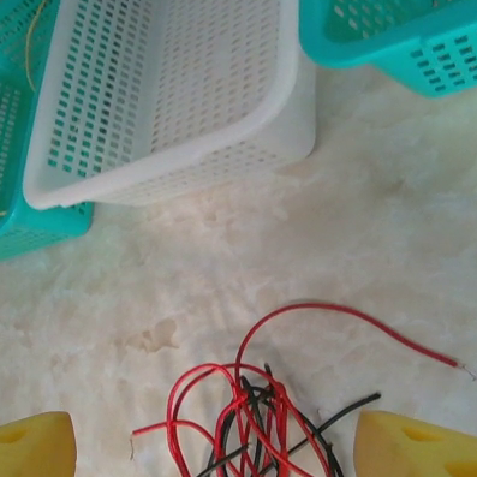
- sideways move to the teal basket at 447,28: 4.0 inches right
- forward distance from the gripper tips along the gripper's pointing direction to the white basket at 178,89: 16.9 inches
- hand lateral shift for the white basket at 178,89: 1.3 inches left
- the teal basket at 447,28 forward separation from the jaw tips along the gripper's pointing direction: 6.2 inches
